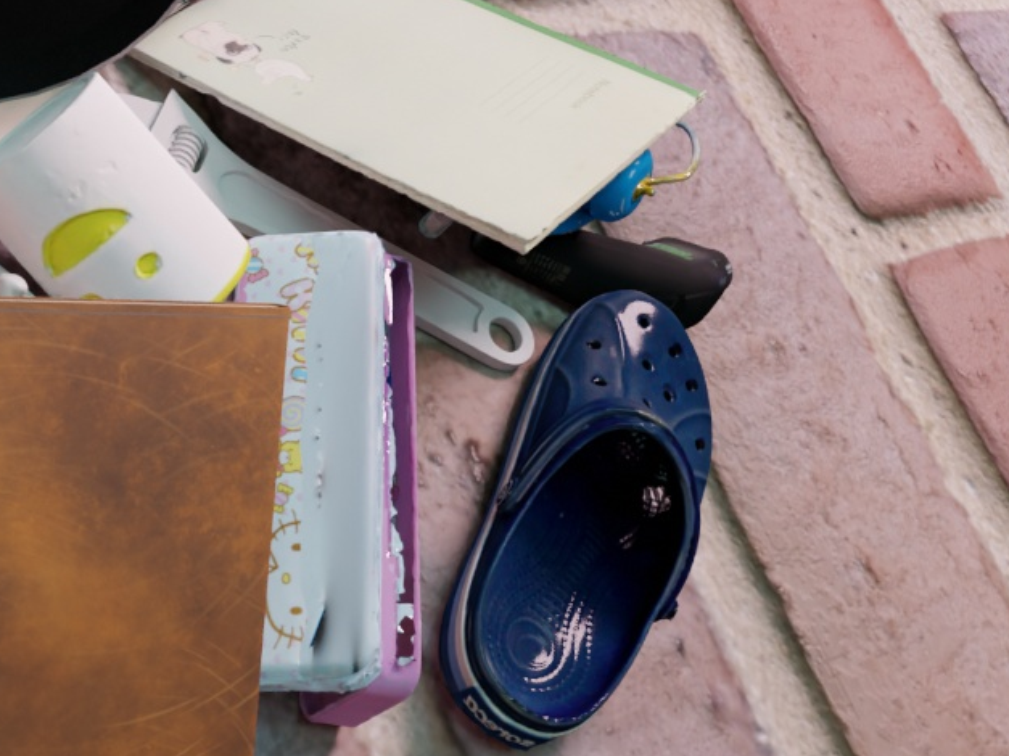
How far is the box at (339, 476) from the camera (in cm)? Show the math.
Opposite edges: (321, 232), (339, 726)
Actual size parallel to the image plane ≈ 21.7 cm
Apparent size = √((339 − 321)² + (726 − 232)²) = 494 px
Focal length ≈ 1480 px
Depth = focal length × actual size ÷ apparent size = 1480 × 21.7 ÷ 494 = 65.0 cm
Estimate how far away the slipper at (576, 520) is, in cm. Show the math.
Opposite edges: (660, 300), (504, 743)
Actual size parallel to the image plane ≈ 22.5 cm
Apparent size = √((660 − 504)² + (743 − 300)²) = 470 px
Depth = focal length × actual size ÷ apparent size = 1480 × 22.5 ÷ 470 = 70.9 cm
